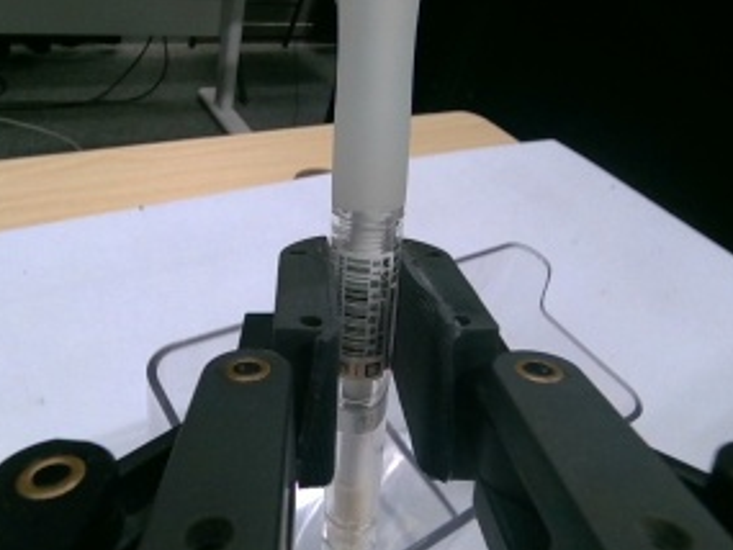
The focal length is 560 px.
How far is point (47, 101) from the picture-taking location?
1463 millimetres

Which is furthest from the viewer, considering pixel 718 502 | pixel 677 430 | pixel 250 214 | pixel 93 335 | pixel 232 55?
pixel 232 55

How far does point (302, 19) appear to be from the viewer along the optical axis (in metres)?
2.160

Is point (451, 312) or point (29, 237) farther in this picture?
point (29, 237)

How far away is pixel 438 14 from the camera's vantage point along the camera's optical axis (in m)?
1.086

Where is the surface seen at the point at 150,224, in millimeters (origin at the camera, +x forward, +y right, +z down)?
(304, -121, -28)

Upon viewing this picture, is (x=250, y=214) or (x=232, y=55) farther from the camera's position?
(x=232, y=55)

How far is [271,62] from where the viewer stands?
204.2cm

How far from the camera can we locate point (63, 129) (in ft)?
4.543

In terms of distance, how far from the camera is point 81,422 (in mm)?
207

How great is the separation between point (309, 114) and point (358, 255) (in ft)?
5.902

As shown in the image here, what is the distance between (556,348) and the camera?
7.38 inches

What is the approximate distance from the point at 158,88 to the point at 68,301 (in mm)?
1623

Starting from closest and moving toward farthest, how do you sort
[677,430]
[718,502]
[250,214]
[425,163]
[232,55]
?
1. [718,502]
2. [677,430]
3. [250,214]
4. [425,163]
5. [232,55]

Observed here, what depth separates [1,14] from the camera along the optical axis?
1.191 meters

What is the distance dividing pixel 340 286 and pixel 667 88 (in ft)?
2.634

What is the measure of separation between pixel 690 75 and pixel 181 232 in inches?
27.25

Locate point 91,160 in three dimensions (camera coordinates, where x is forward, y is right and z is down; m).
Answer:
(0.367, -0.188, -0.078)

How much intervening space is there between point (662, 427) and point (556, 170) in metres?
0.256

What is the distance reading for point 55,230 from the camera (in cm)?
28.2

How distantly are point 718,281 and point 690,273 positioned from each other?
0.071 ft

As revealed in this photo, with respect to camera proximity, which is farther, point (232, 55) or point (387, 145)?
point (232, 55)

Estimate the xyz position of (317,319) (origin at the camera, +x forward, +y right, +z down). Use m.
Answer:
(0.084, -0.008, 0.007)
